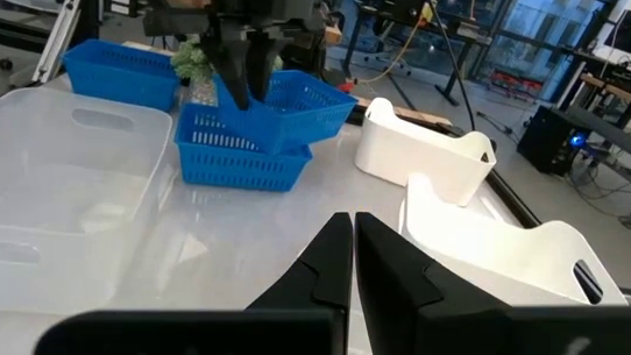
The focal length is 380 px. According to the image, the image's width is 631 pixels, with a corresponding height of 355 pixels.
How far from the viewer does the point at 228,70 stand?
13.58 inches

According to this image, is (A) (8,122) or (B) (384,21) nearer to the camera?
(A) (8,122)

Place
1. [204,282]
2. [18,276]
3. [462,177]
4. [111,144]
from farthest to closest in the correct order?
[462,177] > [111,144] > [204,282] > [18,276]

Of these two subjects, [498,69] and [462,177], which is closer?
[462,177]

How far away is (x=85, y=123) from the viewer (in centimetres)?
42.3

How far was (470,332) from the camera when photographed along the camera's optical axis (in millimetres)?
42

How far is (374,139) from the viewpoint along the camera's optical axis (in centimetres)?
50.8

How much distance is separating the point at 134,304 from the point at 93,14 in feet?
1.742

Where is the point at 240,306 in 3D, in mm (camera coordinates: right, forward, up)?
(-60, 309, -104)

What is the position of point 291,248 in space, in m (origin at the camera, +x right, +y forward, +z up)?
(-0.024, 0.384, -0.071)

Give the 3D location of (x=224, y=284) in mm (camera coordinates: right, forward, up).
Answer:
(-77, 325, -90)

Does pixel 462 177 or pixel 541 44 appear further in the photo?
pixel 541 44

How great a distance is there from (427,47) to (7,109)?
4199mm

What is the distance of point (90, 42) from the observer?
1.841 ft

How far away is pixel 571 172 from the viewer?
3.197 meters

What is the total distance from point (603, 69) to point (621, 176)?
100.6cm

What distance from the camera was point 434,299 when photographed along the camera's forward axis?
6.1cm

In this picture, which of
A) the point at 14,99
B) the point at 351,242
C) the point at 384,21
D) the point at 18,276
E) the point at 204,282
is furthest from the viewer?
the point at 384,21

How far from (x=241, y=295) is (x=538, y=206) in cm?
273.8

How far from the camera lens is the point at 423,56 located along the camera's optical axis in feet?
13.518

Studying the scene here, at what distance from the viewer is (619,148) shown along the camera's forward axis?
9.339ft

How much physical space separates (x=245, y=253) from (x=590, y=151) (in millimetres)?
3671

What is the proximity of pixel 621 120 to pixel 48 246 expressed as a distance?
406.5 cm
